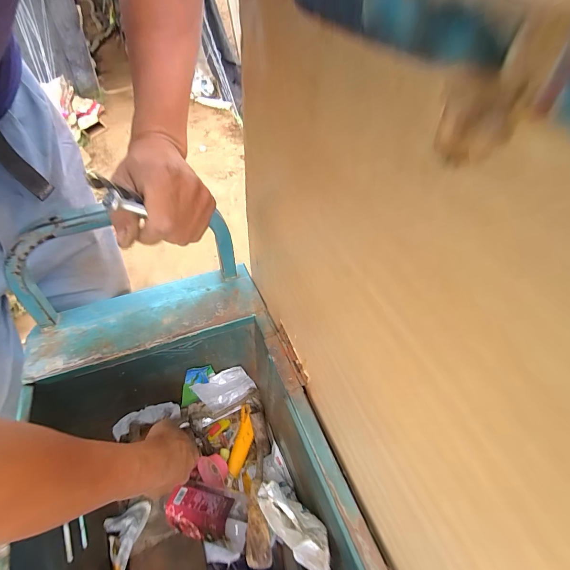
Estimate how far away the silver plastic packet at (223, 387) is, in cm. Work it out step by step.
Edges: (201, 401), (250, 377)
Real size across the view ≈ 10.9 cm
Size in the image = √((250 − 201)² + (401 − 377)²) = 55 px
Focal length ≈ 320 px
Depth = focal length × real size ÷ size in the image = 320 × 10.9 ÷ 55 = 63.4 cm
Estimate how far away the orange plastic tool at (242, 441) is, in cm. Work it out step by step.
Edges: (249, 405), (231, 476)
Real size across the view ≈ 13.9 cm
Size in the image = √((249 − 231)² + (476 − 405)²) = 73 px
Depth = focal length × real size ÷ size in the image = 320 × 13.9 ÷ 73 = 60.9 cm
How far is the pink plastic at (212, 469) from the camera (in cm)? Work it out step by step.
Edges: (215, 453), (215, 488)
Real size across the view ≈ 6.3 cm
Size in the image = 488 − 453 = 35 px
Depth = focal length × real size ÷ size in the image = 320 × 6.3 ÷ 35 = 57.6 cm
